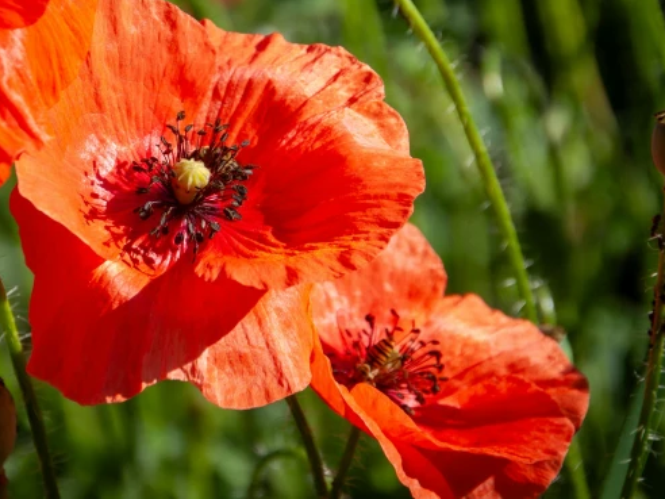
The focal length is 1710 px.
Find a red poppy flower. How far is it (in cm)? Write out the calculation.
Location: (203, 204)
Endpoints: (57, 387), (329, 50)
Span in pixels = √((329 - 57)² + (387 - 50)²) = 433 px
Real span ≈ 6.4 cm
Distance from the camera = focal length × real span / span in pixels = 1710 × 6.4 / 433 = 25.3 cm
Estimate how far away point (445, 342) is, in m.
0.274
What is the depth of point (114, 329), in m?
0.239
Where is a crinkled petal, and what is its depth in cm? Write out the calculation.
Location: (154, 325)
Endpoints: (33, 292), (308, 365)
Span in pixels = √((308 - 33)² + (365 - 292)²) = 285 px
Real span ≈ 4.0 cm
Distance from the camera = focal length × real span / span in pixels = 1710 × 4.0 / 285 = 24.0 cm
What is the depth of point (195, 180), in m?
0.259
